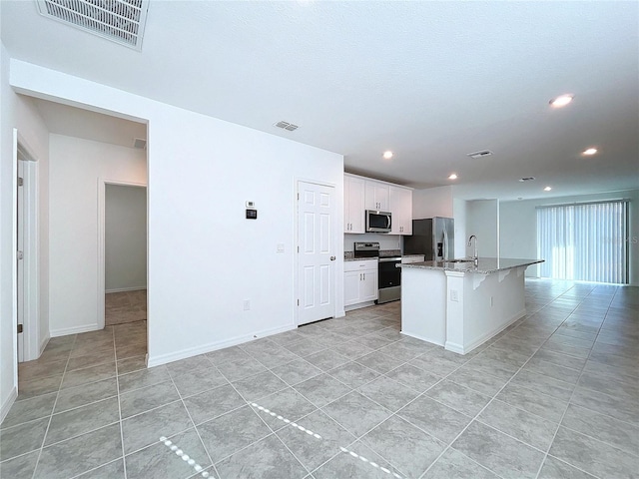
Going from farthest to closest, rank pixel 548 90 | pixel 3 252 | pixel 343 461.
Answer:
pixel 548 90 → pixel 3 252 → pixel 343 461

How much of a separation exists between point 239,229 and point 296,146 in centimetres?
142

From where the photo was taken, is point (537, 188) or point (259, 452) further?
point (537, 188)

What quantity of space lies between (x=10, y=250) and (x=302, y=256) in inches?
107

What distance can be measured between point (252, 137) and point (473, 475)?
352 centimetres

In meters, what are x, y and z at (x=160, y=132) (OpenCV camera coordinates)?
(-1.58, -1.07, 2.71)

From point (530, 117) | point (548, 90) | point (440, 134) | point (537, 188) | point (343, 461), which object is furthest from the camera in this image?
point (537, 188)

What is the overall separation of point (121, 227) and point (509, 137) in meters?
7.95

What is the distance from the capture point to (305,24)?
5.52 ft

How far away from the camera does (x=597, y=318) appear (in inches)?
163

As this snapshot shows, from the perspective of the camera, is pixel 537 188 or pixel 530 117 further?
pixel 537 188

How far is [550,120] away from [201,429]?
4286 millimetres

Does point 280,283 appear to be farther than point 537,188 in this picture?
No

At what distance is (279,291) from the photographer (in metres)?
3.58

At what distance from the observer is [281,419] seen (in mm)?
1847

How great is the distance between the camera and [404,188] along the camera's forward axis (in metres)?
6.07

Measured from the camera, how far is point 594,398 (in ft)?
6.81

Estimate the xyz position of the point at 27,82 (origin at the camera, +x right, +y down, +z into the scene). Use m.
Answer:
(-2.27, -1.22, 2.12)

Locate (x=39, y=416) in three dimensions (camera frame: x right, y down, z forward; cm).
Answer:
(-193, 122, 188)

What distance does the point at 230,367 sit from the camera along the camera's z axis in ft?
8.54

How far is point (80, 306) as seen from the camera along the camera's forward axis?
141 inches

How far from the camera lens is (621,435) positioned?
1.68 meters

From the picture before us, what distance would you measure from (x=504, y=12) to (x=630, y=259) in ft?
30.1
